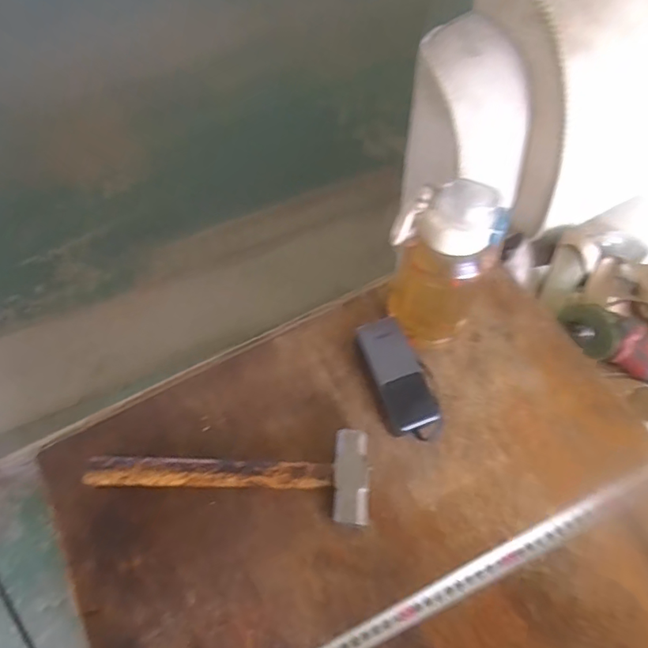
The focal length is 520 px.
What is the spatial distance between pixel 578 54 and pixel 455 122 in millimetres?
196

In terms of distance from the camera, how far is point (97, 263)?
163.4 cm

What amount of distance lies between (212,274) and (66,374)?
1.719ft

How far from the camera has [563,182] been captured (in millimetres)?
891

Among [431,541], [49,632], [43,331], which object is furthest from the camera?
[43,331]

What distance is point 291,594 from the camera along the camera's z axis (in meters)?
0.530

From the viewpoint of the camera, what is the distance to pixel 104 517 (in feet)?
1.861

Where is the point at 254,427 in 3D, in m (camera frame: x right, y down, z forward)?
(-0.081, 0.121, 0.609)

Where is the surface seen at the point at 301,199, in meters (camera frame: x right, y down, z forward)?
(-0.080, -0.444, 1.858)

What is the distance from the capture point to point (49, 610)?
1.171 m

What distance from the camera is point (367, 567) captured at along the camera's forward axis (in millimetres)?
544

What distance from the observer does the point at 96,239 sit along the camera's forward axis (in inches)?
65.60

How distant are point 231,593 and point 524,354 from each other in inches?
17.35

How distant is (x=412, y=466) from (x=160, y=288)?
1242 millimetres

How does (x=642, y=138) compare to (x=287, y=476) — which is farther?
(x=642, y=138)

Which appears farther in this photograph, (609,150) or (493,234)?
(609,150)

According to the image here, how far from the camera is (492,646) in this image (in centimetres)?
50.5

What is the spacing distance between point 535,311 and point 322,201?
4.121 feet

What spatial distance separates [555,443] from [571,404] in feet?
0.186

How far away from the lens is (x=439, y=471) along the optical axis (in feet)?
1.945

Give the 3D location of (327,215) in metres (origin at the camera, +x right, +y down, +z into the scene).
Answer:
(0.012, -0.374, 1.795)

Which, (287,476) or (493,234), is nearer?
(493,234)

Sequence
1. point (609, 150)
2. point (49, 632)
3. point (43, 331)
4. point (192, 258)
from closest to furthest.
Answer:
point (609, 150)
point (49, 632)
point (43, 331)
point (192, 258)
